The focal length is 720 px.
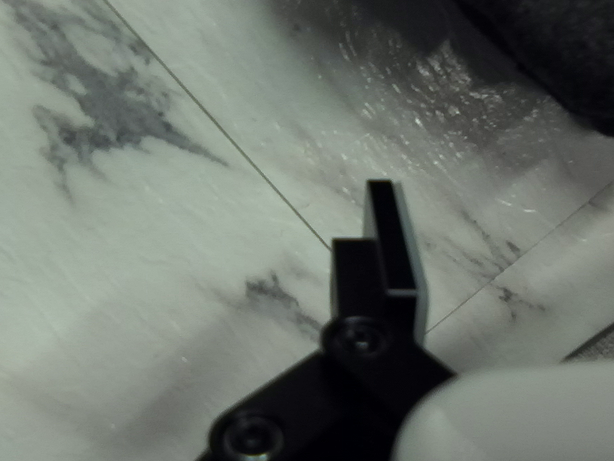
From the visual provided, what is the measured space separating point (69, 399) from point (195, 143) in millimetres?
109

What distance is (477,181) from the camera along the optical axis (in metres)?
0.271

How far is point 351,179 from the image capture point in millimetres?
260

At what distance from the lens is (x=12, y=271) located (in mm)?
245

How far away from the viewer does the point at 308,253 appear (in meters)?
0.267

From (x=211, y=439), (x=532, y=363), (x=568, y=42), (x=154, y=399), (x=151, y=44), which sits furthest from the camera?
(x=532, y=363)

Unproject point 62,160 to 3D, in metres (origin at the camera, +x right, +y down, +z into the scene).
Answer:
(-0.080, -0.023, 0.234)

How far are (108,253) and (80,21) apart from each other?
0.260 ft

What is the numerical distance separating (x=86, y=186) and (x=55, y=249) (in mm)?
25

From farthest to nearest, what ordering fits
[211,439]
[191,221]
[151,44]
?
[191,221]
[151,44]
[211,439]

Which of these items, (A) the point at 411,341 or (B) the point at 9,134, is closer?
(A) the point at 411,341

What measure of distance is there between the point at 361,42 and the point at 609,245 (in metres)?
0.138

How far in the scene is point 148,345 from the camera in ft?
0.878

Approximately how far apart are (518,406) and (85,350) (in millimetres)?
215

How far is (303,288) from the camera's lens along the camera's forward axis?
0.273 metres

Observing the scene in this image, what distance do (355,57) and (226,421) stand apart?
169 mm

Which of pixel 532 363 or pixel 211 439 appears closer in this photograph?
pixel 211 439

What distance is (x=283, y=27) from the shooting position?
23.3 centimetres

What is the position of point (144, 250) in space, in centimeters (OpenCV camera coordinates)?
(-5.7, 0.7, 25.3)

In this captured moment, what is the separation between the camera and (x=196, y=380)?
27.8 cm

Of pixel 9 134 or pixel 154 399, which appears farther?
pixel 154 399

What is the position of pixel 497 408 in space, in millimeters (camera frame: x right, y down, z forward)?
(20, 19, 76)

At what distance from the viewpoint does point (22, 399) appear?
26.5 centimetres
